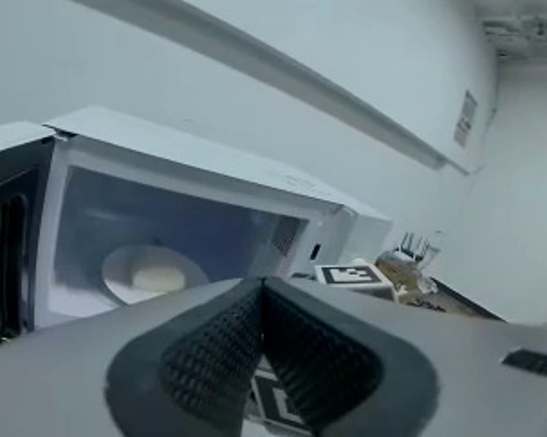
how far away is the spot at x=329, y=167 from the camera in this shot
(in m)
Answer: Close to 1.834 m.
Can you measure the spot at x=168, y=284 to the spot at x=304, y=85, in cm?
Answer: They're about 145.0 cm apart.
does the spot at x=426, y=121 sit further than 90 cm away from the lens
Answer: Yes
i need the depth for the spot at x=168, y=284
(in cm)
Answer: It's roughly 36.2 cm from the lens.
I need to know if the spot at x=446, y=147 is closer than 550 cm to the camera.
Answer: Yes
